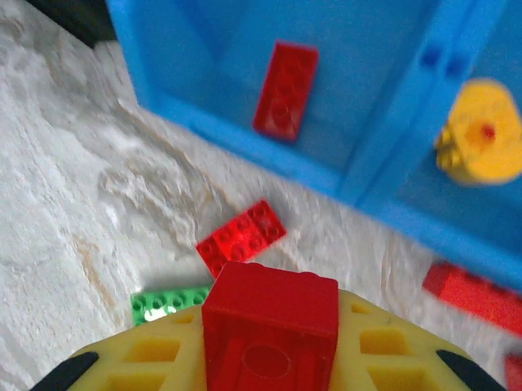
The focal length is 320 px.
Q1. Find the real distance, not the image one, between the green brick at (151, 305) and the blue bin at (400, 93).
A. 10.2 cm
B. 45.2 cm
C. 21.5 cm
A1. C

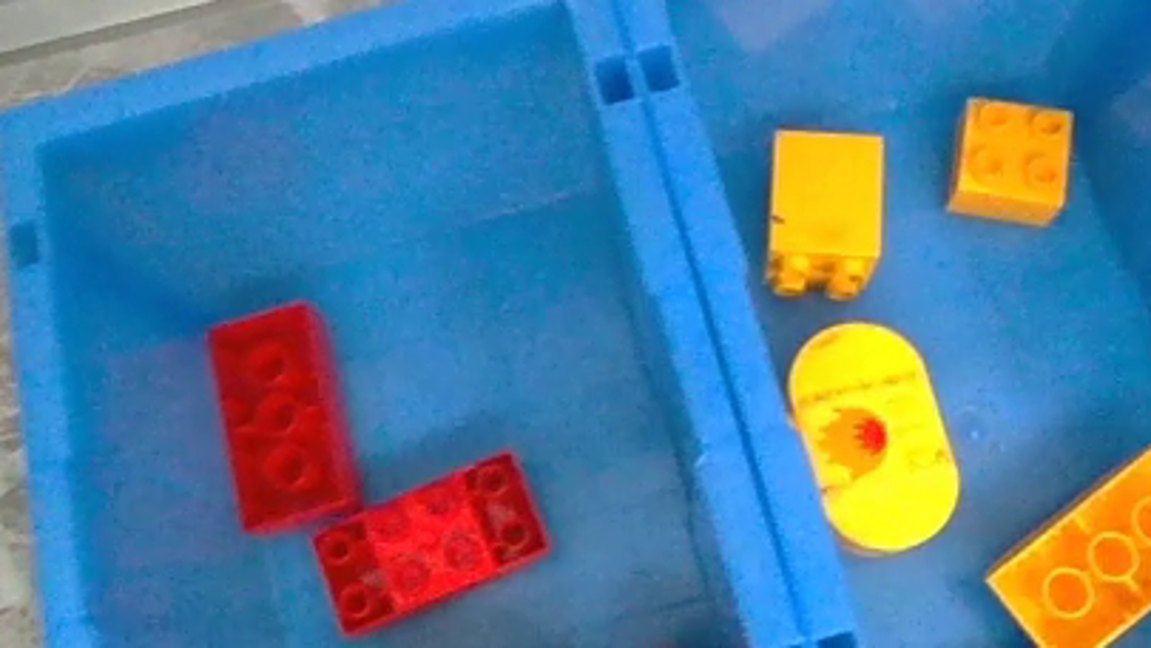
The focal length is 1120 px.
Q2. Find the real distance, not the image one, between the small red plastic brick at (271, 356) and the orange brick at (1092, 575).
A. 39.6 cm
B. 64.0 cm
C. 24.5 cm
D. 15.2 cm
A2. C

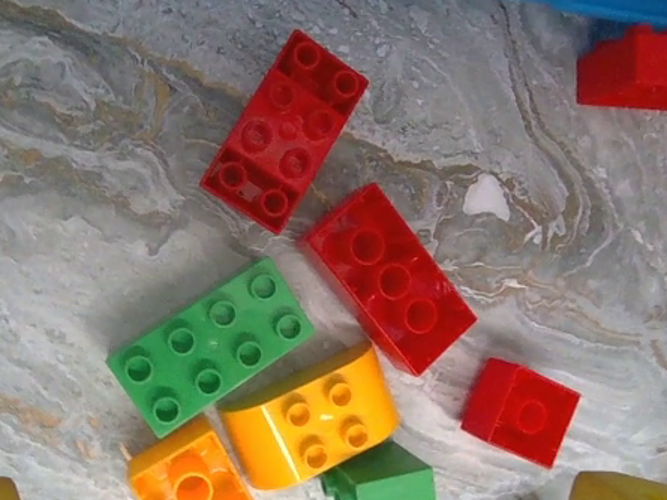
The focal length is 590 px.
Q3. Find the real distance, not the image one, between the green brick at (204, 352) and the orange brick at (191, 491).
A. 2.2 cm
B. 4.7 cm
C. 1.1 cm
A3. B

